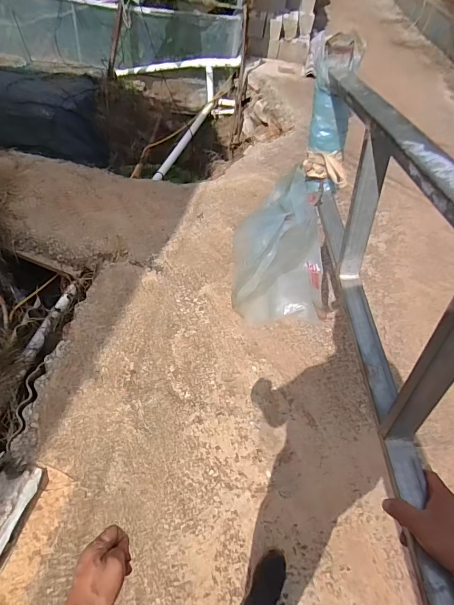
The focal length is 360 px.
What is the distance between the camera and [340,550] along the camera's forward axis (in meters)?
1.206

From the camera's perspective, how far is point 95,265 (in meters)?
2.374

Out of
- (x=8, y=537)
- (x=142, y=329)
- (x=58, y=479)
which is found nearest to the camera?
(x=8, y=537)

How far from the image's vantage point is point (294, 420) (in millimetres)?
1506

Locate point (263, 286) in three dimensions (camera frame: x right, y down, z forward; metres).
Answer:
(0.078, -0.034, 0.809)

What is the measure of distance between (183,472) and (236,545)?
301 mm

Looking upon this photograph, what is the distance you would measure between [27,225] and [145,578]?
2289 mm

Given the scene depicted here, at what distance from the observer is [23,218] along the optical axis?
252.8 centimetres

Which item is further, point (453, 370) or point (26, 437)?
point (26, 437)

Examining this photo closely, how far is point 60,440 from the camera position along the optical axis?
1.339 metres

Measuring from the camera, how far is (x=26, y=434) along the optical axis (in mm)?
1336

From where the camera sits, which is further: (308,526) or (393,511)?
(308,526)

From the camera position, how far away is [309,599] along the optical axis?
110.5 cm

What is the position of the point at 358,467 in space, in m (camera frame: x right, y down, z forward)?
(0.504, 0.638, 1.384)

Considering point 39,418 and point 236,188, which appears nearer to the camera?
point 39,418

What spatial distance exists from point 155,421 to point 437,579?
3.812 feet

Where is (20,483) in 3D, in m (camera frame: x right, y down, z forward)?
(-0.726, 0.635, 1.221)

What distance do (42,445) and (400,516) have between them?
129.2cm

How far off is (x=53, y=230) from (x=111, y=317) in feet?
3.733

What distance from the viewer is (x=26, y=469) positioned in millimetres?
1255

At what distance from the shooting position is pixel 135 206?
105.90 inches

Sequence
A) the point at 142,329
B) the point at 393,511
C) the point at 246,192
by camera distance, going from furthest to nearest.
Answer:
the point at 246,192 → the point at 142,329 → the point at 393,511

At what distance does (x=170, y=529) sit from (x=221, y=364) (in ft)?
2.285
